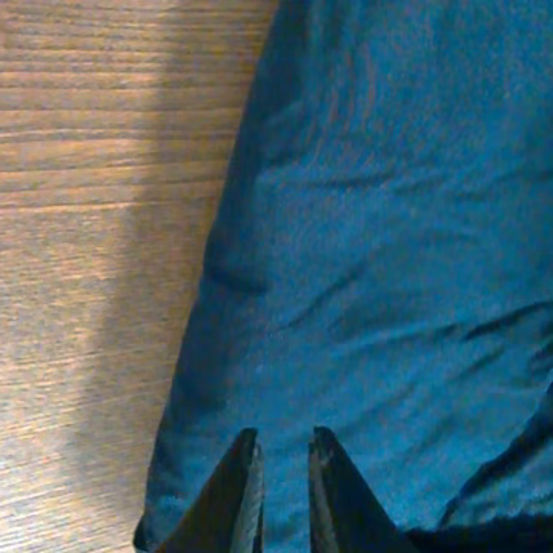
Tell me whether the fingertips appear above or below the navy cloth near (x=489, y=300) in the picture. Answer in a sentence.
In the picture, the fingertips are below the navy cloth near (x=489, y=300).
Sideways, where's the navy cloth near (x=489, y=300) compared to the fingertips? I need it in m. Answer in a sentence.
The sideways correction needed to align the end effector with the navy cloth near (x=489, y=300) is 0.08 m right.
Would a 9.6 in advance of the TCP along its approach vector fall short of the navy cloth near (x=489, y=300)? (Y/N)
N
